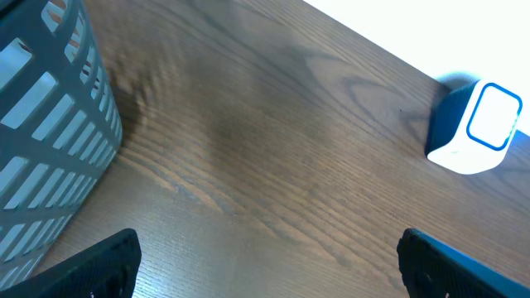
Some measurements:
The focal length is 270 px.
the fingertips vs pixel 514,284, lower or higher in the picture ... higher
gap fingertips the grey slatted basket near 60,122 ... 176 mm
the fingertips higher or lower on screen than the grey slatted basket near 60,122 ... lower
